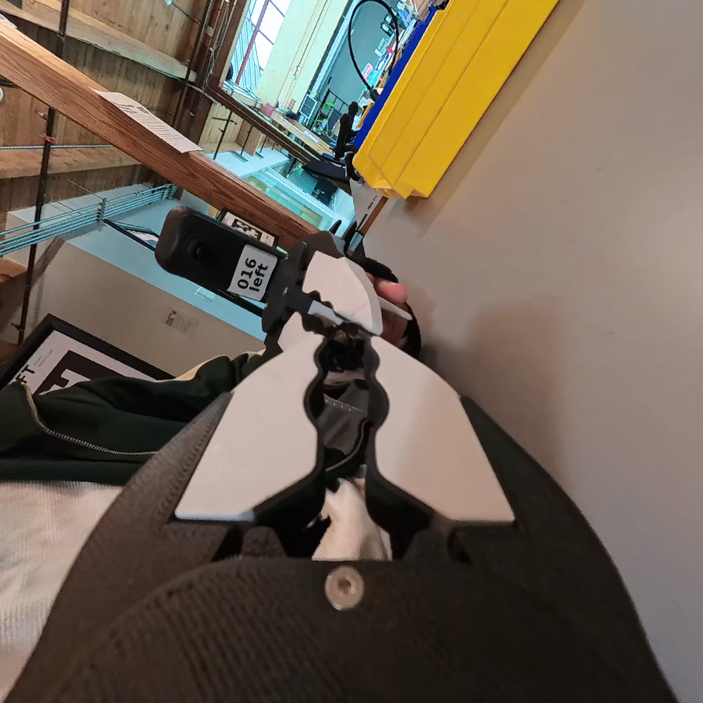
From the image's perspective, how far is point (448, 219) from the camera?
0.369m

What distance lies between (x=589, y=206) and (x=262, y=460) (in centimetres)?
22.7

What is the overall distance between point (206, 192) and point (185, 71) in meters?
4.579

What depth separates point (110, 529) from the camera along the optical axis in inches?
2.37

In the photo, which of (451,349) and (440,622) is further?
(451,349)

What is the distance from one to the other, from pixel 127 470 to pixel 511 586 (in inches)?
12.45

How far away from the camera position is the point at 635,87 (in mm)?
211

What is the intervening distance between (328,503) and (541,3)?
0.584 metres

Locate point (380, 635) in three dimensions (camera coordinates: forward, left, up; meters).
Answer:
(0.045, -0.004, -0.039)

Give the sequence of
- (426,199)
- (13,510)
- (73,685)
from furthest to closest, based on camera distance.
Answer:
(426,199)
(13,510)
(73,685)

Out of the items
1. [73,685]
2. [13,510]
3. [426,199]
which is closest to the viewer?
[73,685]

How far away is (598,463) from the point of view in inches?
5.02

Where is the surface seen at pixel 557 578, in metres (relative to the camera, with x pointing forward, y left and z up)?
(0.056, -0.035, -0.039)

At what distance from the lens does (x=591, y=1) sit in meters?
0.322

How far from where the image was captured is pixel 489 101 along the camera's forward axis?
42.0 cm

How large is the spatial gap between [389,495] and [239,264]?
22.1cm

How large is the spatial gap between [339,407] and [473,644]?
303 mm

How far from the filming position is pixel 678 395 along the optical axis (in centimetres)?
11.6

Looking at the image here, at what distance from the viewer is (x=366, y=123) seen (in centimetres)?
78.1

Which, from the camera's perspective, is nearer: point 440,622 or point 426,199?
point 440,622

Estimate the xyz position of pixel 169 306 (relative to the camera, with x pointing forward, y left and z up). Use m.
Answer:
(4.092, 2.260, 0.543)

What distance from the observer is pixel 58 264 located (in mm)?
3767

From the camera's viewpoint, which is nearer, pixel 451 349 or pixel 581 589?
pixel 581 589
